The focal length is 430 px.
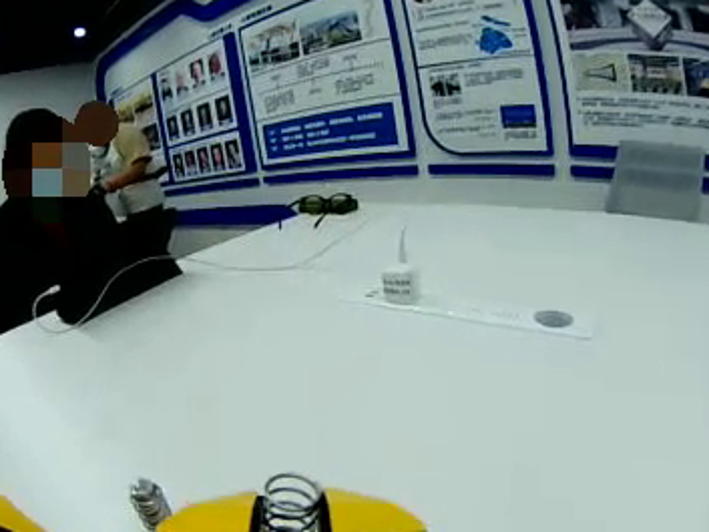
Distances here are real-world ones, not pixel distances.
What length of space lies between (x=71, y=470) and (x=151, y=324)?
27.8 centimetres

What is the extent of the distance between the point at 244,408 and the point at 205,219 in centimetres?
346.8

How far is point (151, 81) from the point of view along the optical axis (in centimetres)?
329.9

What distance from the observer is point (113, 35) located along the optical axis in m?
3.436

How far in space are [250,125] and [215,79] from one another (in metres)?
0.506

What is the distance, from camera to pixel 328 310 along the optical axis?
47.2cm

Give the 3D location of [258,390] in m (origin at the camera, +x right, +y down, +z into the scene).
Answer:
(-0.077, 0.101, 0.326)

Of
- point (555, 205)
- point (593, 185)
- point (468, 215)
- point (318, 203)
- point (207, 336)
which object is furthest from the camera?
point (555, 205)

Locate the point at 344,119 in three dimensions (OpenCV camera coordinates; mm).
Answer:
(-42, -881, 2435)

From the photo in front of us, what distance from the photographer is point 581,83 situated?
1641mm

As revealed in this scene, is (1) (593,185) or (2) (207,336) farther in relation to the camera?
(1) (593,185)

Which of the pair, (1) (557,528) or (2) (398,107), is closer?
(1) (557,528)

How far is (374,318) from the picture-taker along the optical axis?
0.441m

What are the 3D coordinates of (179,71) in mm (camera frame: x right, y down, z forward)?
(-1398, -1668, 3051)

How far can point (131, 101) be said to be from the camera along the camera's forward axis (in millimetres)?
3573

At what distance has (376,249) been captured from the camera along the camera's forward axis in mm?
690

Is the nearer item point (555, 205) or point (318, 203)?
point (318, 203)

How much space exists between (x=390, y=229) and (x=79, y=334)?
0.582 m

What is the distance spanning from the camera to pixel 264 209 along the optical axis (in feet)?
10.097

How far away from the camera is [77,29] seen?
303.1 centimetres

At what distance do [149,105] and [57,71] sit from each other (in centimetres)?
158.5

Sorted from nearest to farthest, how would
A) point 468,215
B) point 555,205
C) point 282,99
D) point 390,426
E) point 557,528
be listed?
point 557,528 → point 390,426 → point 468,215 → point 555,205 → point 282,99

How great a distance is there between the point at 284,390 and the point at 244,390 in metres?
0.034
